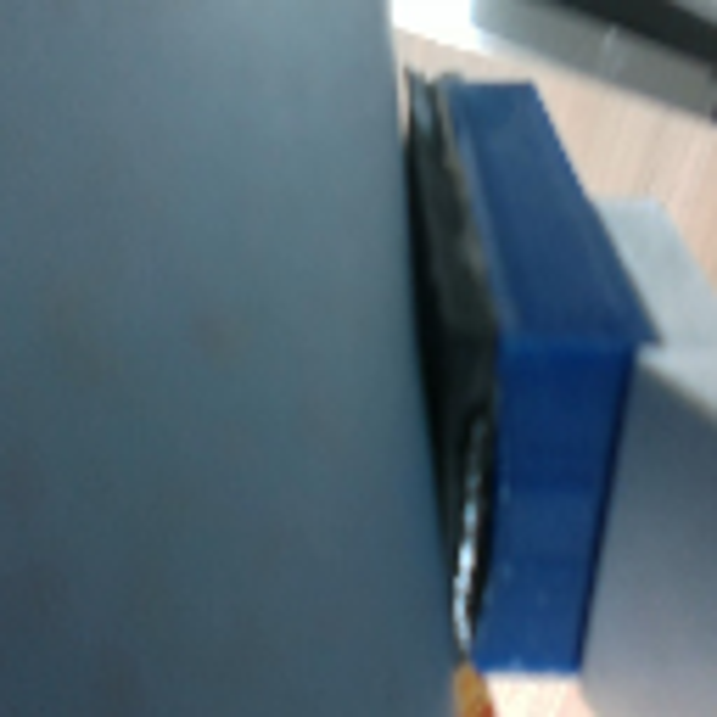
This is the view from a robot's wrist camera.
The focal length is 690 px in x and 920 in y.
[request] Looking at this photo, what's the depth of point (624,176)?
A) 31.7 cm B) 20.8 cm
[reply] A
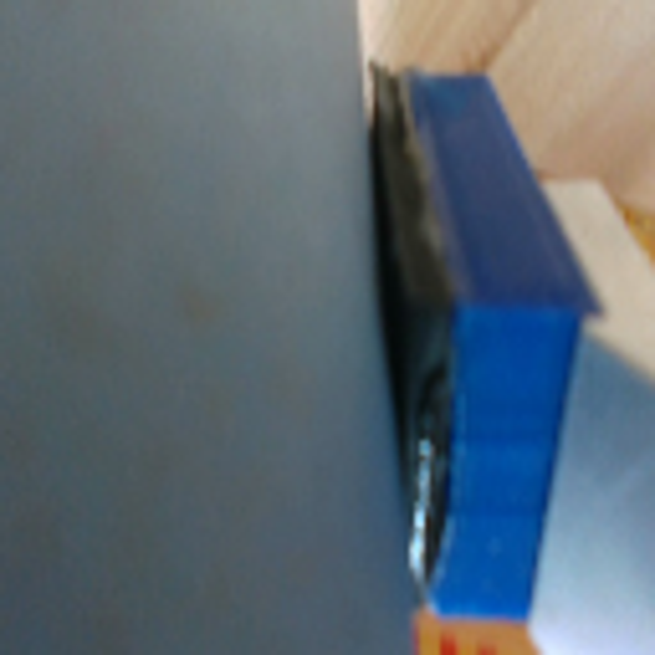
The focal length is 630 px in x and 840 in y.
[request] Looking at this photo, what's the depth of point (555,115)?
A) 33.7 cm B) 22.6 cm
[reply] B
